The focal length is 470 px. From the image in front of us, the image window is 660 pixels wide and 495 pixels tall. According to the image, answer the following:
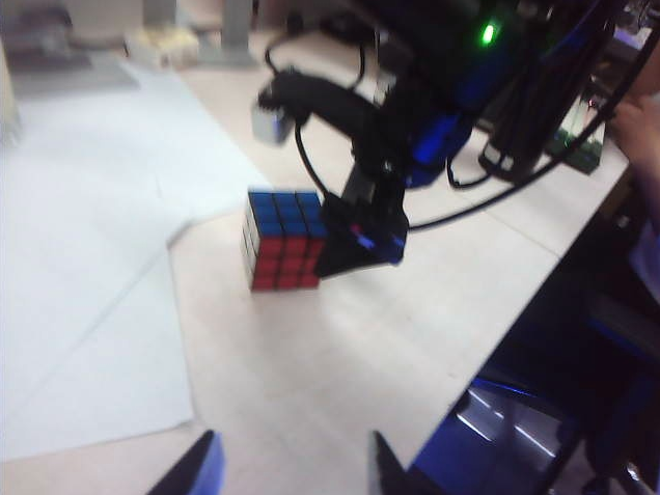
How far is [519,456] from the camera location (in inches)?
47.44

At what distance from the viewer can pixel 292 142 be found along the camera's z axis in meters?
0.560

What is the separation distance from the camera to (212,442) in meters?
0.094

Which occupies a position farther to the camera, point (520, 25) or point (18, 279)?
point (18, 279)

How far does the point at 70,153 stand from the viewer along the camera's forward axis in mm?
439

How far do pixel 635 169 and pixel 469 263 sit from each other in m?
0.525

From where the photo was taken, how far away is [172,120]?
0.525 meters

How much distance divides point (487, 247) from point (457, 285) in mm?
85

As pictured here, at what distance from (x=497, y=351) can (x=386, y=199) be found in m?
0.693

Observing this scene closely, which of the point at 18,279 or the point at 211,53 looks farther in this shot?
the point at 211,53

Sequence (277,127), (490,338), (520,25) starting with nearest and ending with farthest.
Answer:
1. (520,25)
2. (277,127)
3. (490,338)

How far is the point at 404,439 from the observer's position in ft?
1.002

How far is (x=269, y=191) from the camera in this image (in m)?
0.367

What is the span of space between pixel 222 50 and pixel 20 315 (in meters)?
0.518

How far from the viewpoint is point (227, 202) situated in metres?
0.443

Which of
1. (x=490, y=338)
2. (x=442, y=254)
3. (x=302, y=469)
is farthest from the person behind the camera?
(x=442, y=254)

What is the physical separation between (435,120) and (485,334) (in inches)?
7.95

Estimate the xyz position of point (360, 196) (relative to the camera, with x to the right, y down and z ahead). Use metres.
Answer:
(0.019, -0.032, 0.293)

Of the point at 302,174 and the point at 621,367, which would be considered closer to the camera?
the point at 302,174

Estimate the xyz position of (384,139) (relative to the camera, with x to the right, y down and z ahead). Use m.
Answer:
(0.035, -0.068, 0.298)

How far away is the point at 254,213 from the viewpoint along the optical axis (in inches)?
13.52

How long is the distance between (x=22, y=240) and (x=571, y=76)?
56.5cm

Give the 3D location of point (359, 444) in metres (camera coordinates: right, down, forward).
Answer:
(0.019, 0.124, 0.296)
